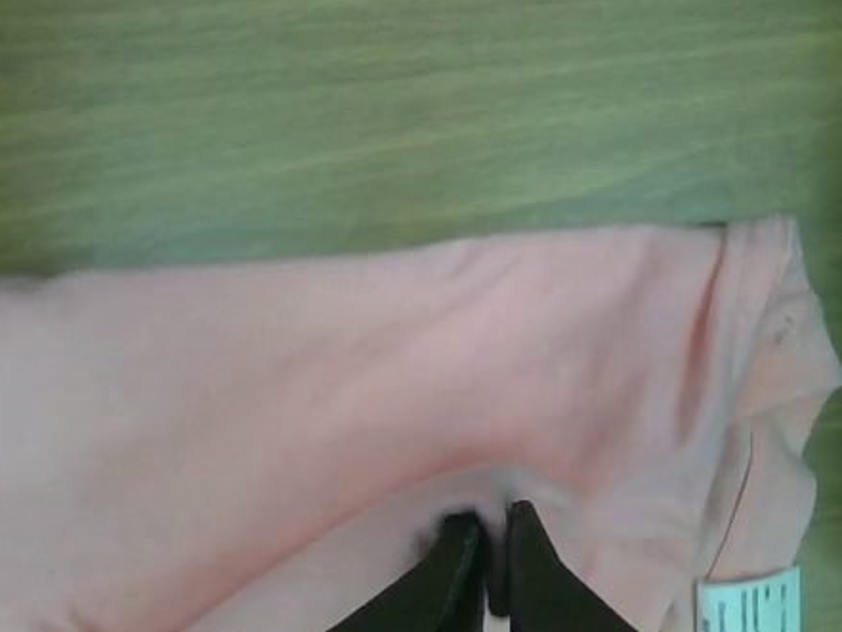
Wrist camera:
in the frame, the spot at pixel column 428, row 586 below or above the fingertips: below
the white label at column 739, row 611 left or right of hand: right
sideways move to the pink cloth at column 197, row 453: 0.081 m left
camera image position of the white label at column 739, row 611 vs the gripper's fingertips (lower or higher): lower
